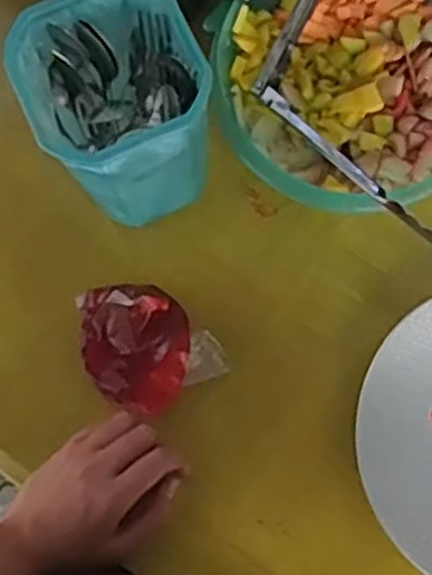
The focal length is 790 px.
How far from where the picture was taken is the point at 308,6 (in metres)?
0.54

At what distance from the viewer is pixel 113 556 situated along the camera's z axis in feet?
1.71

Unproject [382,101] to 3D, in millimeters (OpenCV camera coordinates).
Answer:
(113, -127, 523)

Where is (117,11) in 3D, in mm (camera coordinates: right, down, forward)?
(-58, -162, 459)

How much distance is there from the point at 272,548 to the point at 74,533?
130mm

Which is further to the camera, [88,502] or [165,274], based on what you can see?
[165,274]

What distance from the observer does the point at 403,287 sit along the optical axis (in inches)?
22.06

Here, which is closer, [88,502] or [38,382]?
[88,502]

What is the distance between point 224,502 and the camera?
538 mm

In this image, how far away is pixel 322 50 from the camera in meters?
0.56

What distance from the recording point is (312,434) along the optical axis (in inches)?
21.33

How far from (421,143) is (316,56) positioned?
0.10m

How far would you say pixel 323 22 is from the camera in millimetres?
560

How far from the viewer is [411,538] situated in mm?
522

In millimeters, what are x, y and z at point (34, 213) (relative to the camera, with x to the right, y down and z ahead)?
(-131, -54, 581)

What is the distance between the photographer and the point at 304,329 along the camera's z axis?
554 mm

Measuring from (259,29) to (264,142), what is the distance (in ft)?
0.27

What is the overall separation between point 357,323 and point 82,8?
27.8 centimetres

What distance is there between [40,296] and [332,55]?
0.882 feet

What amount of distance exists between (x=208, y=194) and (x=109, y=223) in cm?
7.4
